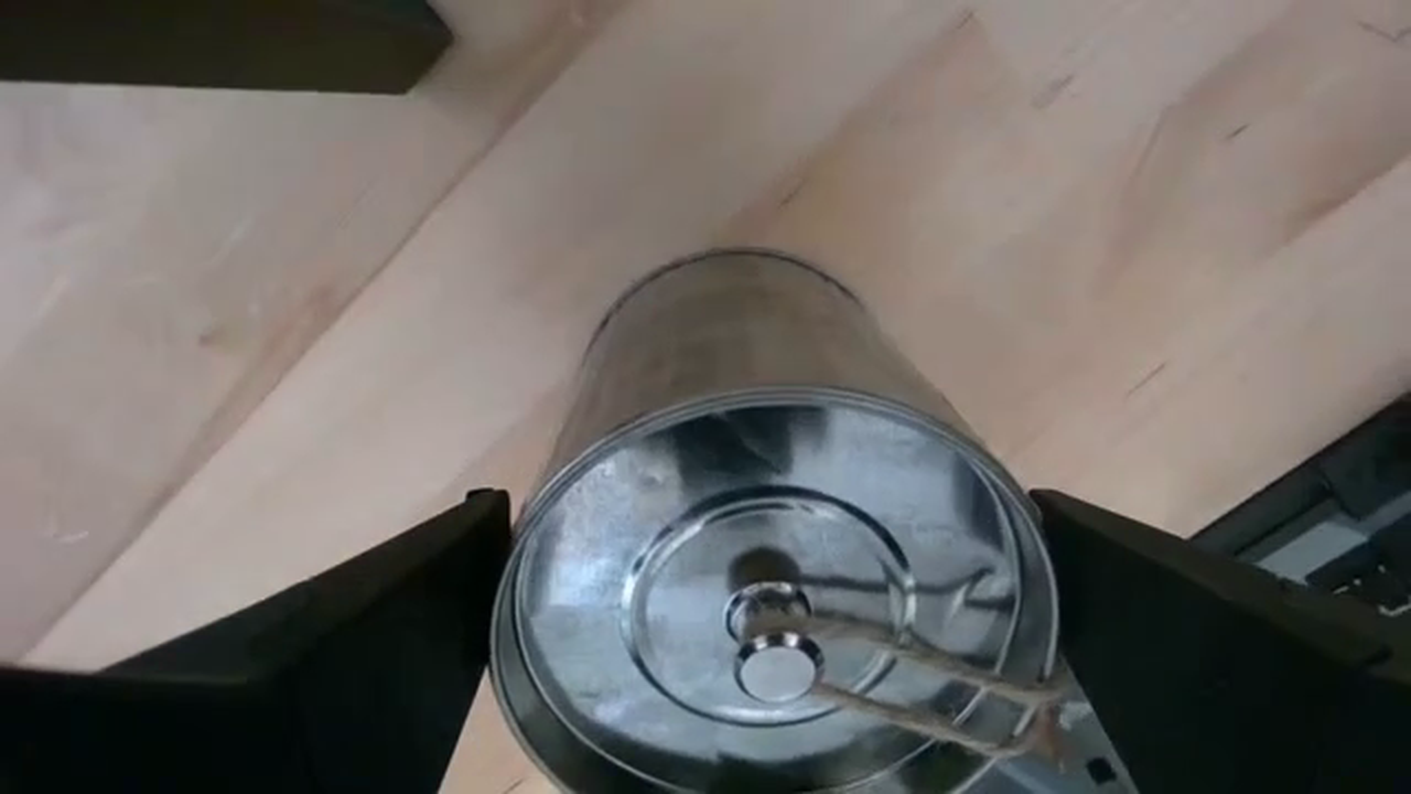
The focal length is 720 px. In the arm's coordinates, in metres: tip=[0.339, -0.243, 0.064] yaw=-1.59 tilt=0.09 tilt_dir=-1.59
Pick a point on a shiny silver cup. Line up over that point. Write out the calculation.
Shiny silver cup: at (770, 596)
Going straight down, the gripper lands at: (777, 528)
Offset right in the picture ≈ -0.004 m
Offset up in the picture ≈ -0.001 m
Picture right, in the arm's axes = (cos(yaw), sin(yaw)) = (cos(-1.59), sin(-1.59)) = (-0.019, -1.000)
Picture up, in the arm's axes = (-sin(yaw), cos(yaw)) = (1.000, -0.019)
Move = offset right × picture right + offset up × picture up = -0.004 × (-0.019, -1.000) + (-0.001) × (1.000, -0.019) = (-0.001, 0.004) m
Target = tip + move = (0.339, -0.243) + (-0.001, 0.004) = (0.338, -0.239) m
Length of the move = √((-0.001)² + 0.004²) = 0.004 m
Already lined up (within 0.02 m)? 0.004 < 0.02, so yes
